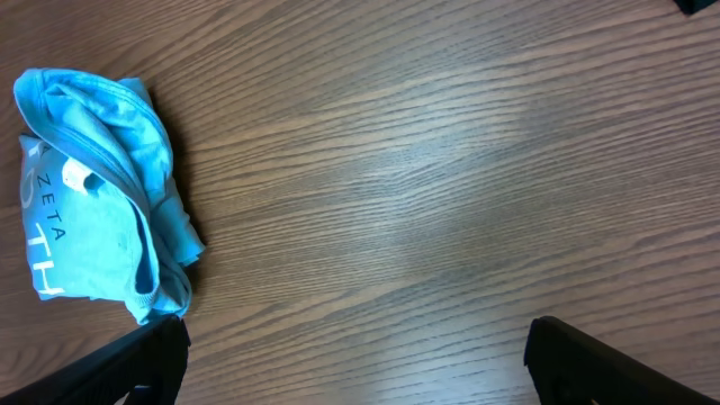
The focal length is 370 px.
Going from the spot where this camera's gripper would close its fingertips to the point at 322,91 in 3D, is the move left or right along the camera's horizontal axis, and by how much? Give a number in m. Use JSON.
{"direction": "left", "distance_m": 0.031}

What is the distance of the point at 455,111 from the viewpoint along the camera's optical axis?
0.30 metres

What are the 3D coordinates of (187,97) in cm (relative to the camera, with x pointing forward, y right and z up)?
(35.5, -16.6, 10.2)

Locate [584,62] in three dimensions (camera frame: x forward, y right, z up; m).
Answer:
(0.279, 0.175, 0.107)

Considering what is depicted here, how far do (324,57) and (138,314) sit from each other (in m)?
0.28

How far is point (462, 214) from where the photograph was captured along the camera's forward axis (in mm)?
301

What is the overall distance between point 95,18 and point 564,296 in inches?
20.46

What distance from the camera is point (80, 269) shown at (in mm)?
317

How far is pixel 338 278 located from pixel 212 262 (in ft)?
0.42

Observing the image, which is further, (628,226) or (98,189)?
(98,189)

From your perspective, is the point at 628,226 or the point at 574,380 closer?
the point at 574,380

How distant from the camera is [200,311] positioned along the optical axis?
35.8cm

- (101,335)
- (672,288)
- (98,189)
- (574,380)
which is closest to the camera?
(574,380)

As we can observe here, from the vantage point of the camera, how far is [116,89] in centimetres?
31.2

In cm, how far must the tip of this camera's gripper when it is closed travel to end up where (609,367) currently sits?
5.5

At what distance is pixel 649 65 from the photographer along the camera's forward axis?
26.9cm

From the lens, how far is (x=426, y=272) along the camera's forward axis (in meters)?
0.31

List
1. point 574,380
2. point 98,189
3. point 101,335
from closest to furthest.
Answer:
1. point 574,380
2. point 98,189
3. point 101,335

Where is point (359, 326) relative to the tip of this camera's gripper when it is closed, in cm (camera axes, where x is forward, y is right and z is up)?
(22.8, 0.2, -7.6)

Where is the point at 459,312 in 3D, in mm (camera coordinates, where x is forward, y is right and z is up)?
(303, 85, -93)

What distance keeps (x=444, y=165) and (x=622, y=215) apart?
138mm

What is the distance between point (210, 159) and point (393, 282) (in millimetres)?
208

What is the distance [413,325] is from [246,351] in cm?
16.2

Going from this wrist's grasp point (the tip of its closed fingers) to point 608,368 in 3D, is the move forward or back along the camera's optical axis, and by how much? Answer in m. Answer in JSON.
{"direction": "back", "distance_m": 0.029}

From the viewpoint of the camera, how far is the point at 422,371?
12.24 inches

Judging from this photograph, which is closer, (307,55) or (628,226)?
(628,226)

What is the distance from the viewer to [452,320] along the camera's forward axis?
0.999 feet
